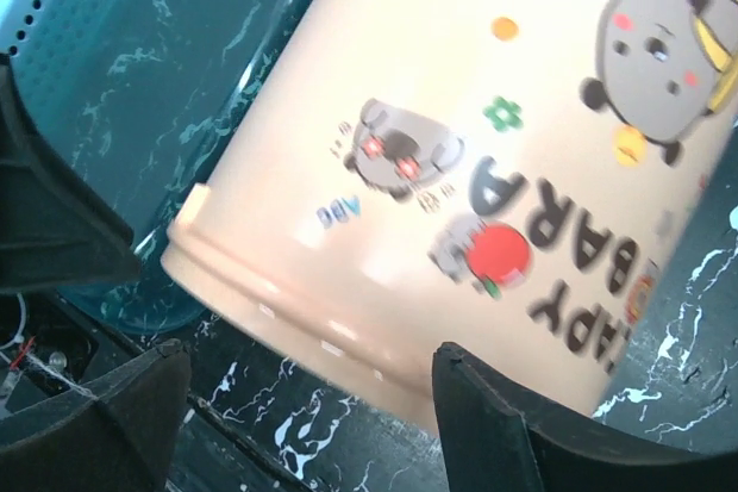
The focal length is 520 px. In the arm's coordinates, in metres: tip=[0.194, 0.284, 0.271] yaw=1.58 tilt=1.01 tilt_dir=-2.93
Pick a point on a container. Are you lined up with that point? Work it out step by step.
Container: pixel (446, 197)
Spot straight below the gripper: (315, 352)
Gap right in the image ≈ 0.040 m
Gap up in the image ≈ 0.045 m
Image right, in the arm's axes = (cos(yaw), sin(yaw)) = (cos(1.58), sin(1.58)) = (-0.009, 1.000)
Image up, in the arm's axes = (-sin(yaw), cos(yaw)) = (-1.000, -0.009)
Move = gap right * image right + gap up * image up = 0.040 * (-0.009, 1.000) + 0.045 * (-1.000, -0.009) = (-0.045, 0.040) m
New position = tip + move = (0.194, 0.284) + (-0.045, 0.040) = (0.149, 0.324) m
Distance to move = sqrt((-0.045)^2 + 0.040^2) = 0.060 m
Lined up (within 0.02 m)? 0.060 >= 0.02, so no
